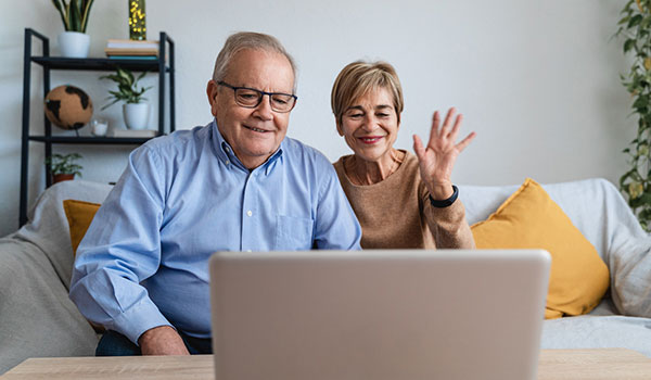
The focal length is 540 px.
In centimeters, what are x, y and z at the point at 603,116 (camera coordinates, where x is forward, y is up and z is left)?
(276, 37, -142)

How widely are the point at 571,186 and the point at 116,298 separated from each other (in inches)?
70.8

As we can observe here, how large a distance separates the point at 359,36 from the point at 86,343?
6.00 feet

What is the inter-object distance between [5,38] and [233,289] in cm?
261

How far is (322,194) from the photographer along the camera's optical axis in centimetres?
150

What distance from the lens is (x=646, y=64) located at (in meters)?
2.56

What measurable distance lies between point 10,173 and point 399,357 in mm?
2621

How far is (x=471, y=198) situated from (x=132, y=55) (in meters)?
1.61

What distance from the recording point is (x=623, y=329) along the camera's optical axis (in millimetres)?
1718

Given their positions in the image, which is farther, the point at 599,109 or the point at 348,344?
the point at 599,109

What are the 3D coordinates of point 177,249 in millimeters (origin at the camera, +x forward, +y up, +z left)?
(1342, -147, 368)

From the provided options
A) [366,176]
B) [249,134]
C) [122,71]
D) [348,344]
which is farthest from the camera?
[122,71]

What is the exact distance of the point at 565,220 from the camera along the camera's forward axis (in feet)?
6.65

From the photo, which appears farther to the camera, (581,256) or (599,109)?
(599,109)

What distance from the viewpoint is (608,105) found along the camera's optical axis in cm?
276

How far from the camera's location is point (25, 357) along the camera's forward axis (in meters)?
1.45

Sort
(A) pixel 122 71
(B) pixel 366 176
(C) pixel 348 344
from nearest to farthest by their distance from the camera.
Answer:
(C) pixel 348 344, (B) pixel 366 176, (A) pixel 122 71

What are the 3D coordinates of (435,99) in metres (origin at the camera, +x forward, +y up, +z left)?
(2.68, 0.45, -0.55)

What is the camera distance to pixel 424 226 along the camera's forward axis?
1.64 m

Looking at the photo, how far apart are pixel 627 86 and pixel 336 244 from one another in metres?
1.93

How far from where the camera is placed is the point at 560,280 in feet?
6.32

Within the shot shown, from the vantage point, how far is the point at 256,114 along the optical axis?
1379mm
